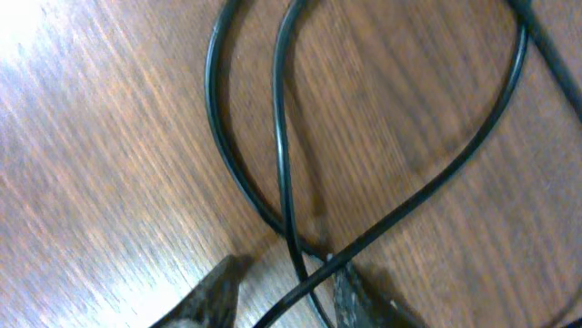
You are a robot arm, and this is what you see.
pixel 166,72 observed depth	8.6 cm
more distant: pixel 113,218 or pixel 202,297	pixel 113,218
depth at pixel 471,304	11.1 cm
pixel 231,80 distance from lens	8.9 cm
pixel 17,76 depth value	8.3 cm
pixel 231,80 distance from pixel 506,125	9.3 cm
